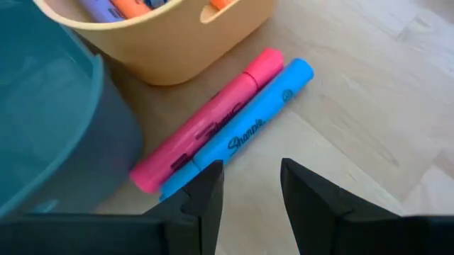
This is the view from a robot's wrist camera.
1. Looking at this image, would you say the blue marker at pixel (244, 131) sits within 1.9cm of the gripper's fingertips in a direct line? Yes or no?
No
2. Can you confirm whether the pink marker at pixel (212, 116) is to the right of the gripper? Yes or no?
No
